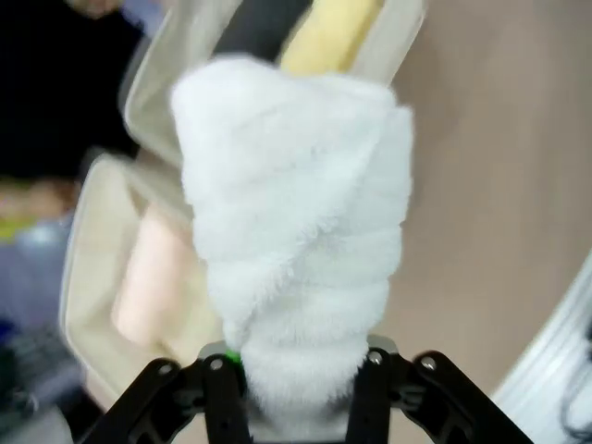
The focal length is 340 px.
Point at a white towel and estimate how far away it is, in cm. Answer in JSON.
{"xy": [296, 241], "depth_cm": 8.7}
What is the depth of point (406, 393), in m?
0.096
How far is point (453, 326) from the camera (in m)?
0.344
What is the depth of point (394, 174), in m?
0.090
